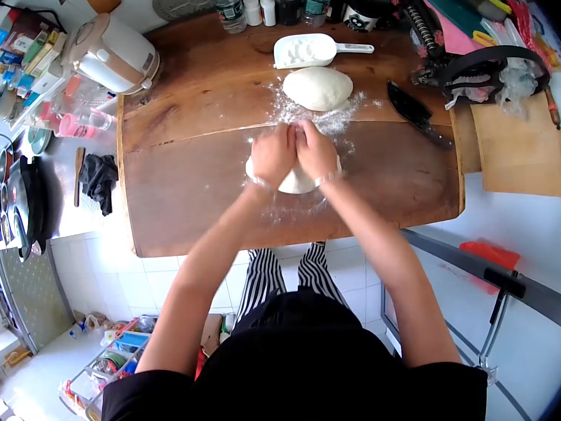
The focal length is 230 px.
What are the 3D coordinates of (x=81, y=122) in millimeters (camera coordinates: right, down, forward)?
(-590, -271, 442)

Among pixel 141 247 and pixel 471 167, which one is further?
pixel 471 167

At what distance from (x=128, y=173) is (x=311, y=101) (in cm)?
49.0

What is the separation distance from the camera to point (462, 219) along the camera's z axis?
86.5 centimetres

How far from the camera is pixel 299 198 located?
0.501m

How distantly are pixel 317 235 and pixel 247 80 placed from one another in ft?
1.337

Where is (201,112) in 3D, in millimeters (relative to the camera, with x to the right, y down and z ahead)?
(-184, -236, 481)

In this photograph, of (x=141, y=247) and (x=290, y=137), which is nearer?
(x=290, y=137)

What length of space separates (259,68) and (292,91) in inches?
4.48

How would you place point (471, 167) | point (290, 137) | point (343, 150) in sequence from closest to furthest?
point (290, 137)
point (343, 150)
point (471, 167)

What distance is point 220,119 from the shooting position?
48.4 cm

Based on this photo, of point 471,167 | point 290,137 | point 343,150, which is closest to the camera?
point 290,137

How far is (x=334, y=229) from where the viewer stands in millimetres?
526

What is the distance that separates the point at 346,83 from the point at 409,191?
0.989 feet

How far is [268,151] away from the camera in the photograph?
0.366 metres

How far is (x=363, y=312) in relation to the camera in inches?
53.91

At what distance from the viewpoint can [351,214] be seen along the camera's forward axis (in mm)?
338

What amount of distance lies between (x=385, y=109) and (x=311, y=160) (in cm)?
30.6

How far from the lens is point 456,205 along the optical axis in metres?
0.513

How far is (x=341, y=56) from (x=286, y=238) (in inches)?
19.39

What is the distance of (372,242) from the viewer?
0.319 meters

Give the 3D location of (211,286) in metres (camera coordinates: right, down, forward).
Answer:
(-0.104, 0.116, 0.318)
